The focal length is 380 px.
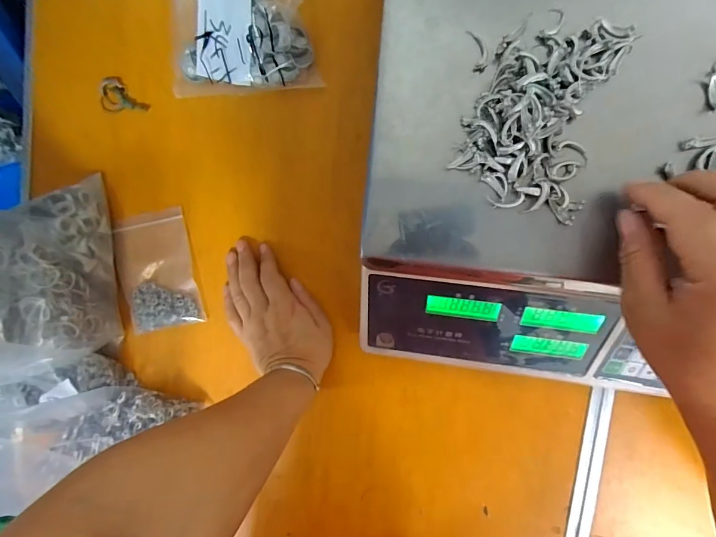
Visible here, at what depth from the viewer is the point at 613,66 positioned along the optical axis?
230 millimetres

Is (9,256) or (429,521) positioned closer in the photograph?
(9,256)

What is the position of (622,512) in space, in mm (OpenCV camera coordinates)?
(249, 230, 358)

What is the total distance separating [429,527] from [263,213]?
36.0 centimetres

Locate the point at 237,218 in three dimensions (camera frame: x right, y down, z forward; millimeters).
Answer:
(-122, -51, 384)

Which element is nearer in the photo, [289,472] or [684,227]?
[684,227]

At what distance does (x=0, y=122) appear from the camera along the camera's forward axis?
0.47 m

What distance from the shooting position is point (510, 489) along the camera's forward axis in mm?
376

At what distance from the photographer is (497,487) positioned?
0.38 metres

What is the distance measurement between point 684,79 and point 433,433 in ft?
1.12

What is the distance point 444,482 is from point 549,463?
103 millimetres

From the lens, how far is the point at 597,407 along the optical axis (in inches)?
13.91

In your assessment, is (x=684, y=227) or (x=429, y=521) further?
(x=429, y=521)

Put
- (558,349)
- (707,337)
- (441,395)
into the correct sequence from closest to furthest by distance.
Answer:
1. (707,337)
2. (558,349)
3. (441,395)

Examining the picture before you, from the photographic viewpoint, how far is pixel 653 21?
0.748 feet

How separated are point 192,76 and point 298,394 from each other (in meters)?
0.31

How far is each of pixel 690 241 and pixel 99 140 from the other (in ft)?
1.55

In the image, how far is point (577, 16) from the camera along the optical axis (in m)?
0.23

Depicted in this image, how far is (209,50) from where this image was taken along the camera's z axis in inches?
13.29

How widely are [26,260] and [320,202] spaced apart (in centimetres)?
25.5

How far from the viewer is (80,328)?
351 millimetres

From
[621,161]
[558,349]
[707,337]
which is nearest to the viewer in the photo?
[707,337]

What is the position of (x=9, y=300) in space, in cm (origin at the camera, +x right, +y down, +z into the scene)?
(-29.0, 2.7, 31.6)
